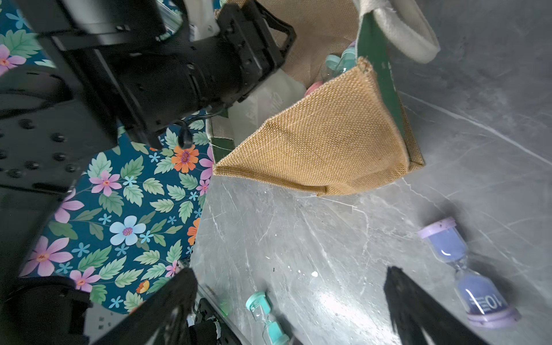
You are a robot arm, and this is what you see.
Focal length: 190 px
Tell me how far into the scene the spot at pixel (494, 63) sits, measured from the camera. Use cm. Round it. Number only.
26

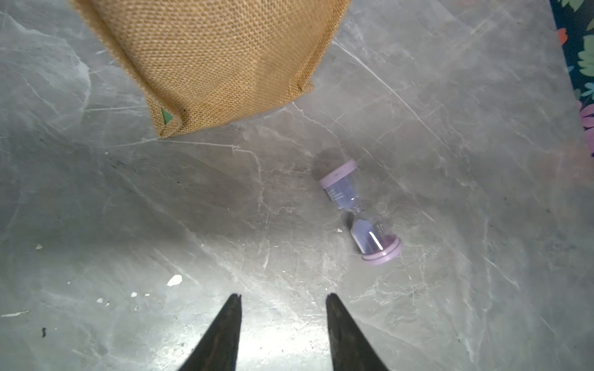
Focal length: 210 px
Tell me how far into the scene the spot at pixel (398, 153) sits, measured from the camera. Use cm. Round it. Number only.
27

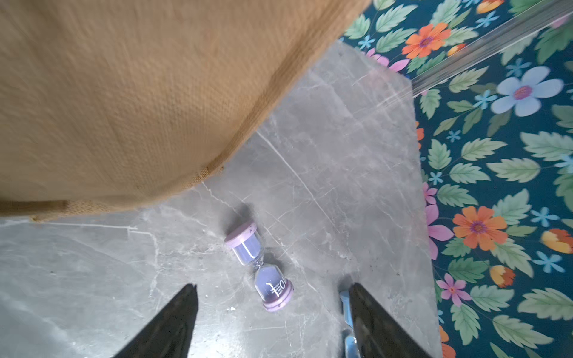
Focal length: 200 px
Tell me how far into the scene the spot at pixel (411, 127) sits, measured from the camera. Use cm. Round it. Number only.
51

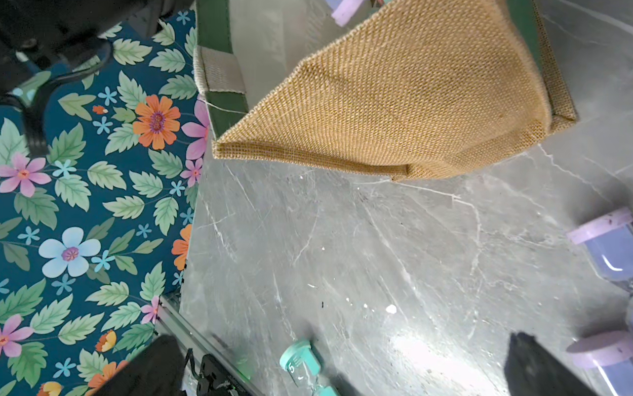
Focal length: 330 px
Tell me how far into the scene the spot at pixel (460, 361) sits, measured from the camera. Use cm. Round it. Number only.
33

